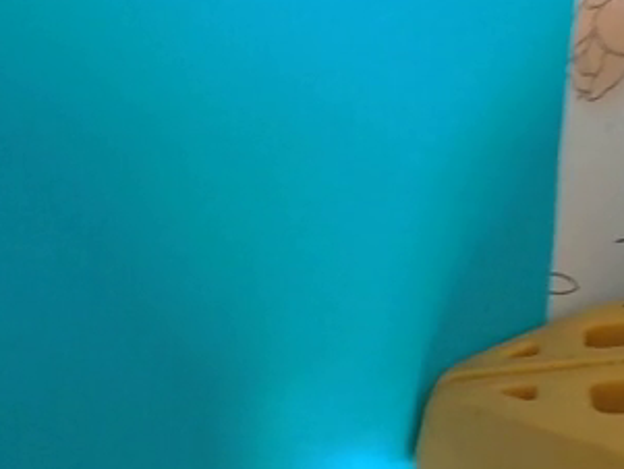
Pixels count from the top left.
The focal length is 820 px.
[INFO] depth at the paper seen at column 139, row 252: 3 inches
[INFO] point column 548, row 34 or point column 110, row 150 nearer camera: point column 110, row 150
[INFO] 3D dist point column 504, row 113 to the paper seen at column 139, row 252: 2 inches
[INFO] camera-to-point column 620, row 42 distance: 5 inches
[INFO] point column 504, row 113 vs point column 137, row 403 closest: point column 137, row 403
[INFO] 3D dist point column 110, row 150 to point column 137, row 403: 1 inch
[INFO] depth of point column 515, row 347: 5 inches
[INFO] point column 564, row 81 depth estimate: 5 inches
